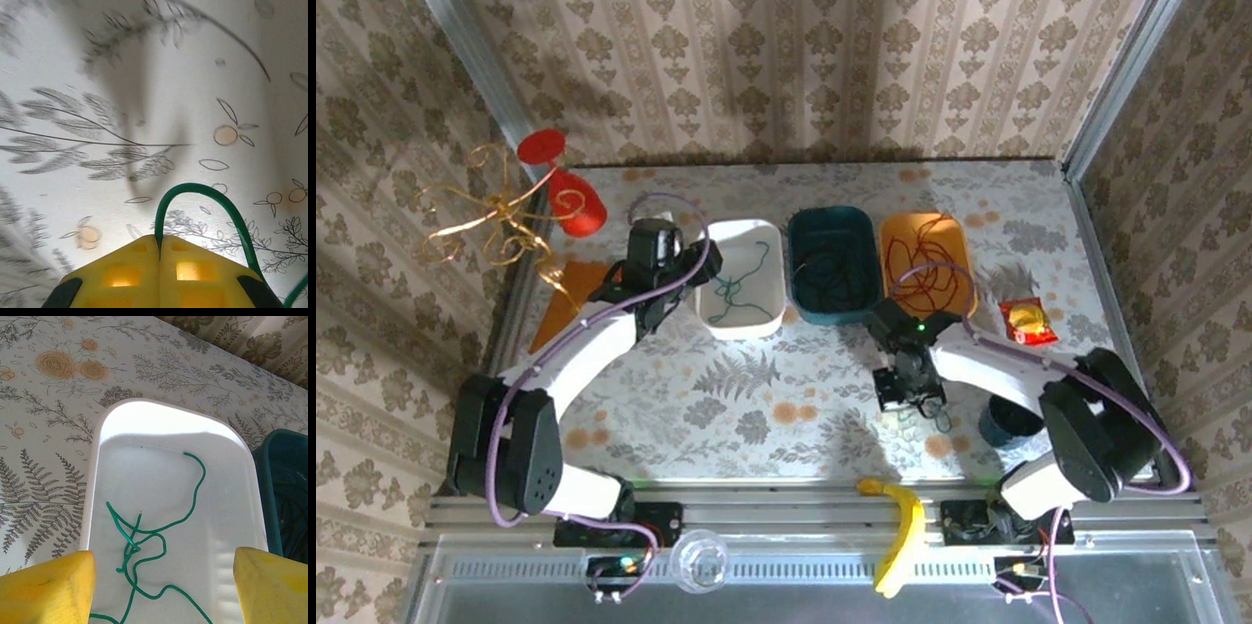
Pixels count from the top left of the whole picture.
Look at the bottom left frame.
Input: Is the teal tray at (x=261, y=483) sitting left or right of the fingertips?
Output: From the hand's current position, the teal tray at (x=261, y=483) is to the right.
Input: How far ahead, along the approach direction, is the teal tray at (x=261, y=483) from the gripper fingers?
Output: Counting only the direction the gripper points, the teal tray at (x=261, y=483) is ahead of the jaw tips by 161 millimeters.
